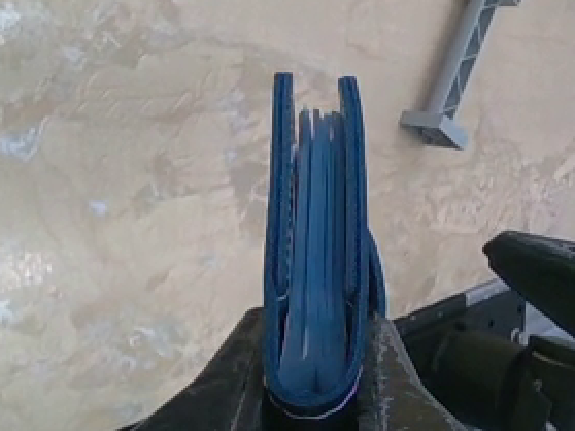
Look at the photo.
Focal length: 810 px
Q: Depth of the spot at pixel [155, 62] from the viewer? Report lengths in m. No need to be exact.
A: 0.37 m
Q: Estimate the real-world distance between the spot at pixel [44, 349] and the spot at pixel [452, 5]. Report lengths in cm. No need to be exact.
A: 33 cm
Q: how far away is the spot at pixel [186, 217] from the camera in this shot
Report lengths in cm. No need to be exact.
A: 40 cm
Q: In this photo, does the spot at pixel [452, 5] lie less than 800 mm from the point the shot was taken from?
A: yes
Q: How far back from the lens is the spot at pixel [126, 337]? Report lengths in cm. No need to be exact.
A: 39 cm
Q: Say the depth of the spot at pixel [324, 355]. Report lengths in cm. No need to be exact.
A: 11 cm
